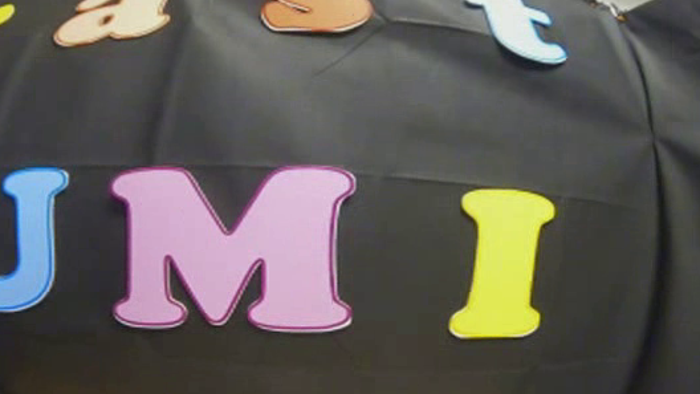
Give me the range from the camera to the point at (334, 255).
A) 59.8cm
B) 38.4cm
A
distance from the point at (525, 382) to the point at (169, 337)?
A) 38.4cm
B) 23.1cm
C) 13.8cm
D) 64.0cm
D
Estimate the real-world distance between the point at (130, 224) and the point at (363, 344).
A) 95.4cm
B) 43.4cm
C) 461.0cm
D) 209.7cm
B
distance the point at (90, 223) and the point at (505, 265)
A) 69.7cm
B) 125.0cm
A
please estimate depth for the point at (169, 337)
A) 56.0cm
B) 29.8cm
A
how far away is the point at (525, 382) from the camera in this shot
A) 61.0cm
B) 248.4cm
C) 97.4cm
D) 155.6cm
A
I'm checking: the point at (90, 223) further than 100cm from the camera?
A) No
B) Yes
A
